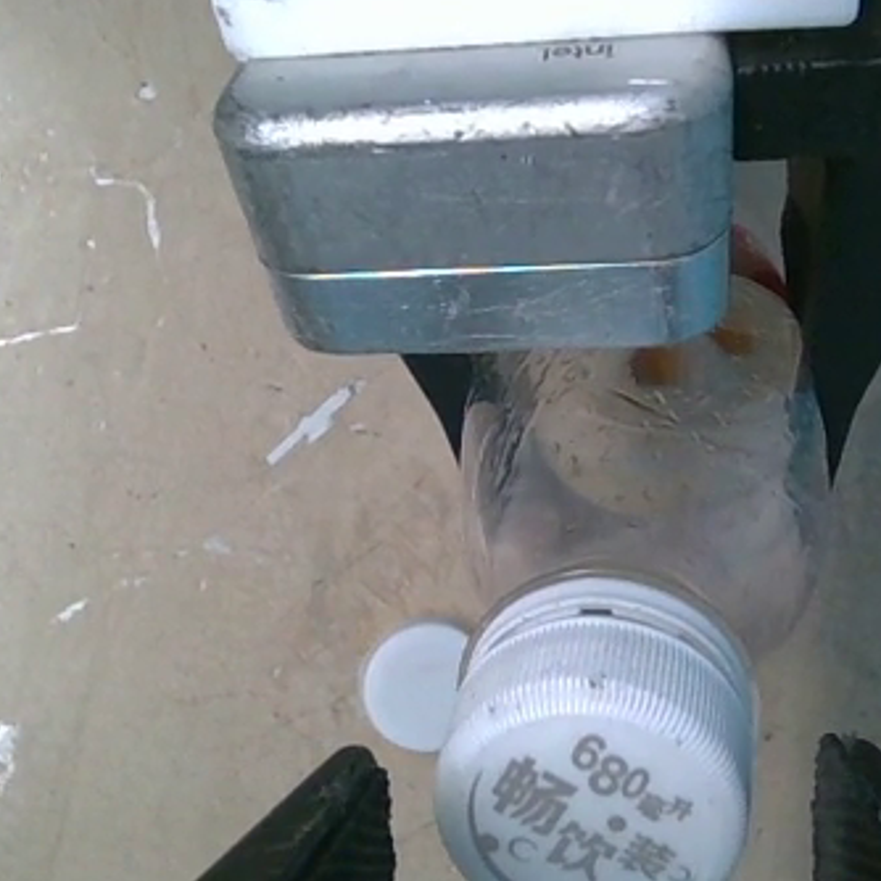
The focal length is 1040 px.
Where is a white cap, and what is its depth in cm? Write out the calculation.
Location: (597, 758)
Opposite edges: (445, 742), (750, 770)
Size in pixels = √((750 − 445)² + (770 − 742)²) = 306 px
Physical size ≈ 2.8 cm
Depth = focal length × physical size / size in pixels = 1040 × 2.8 / 306 = 9.5 cm
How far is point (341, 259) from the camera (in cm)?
8.5
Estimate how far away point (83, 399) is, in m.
0.302
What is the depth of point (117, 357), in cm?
30.5
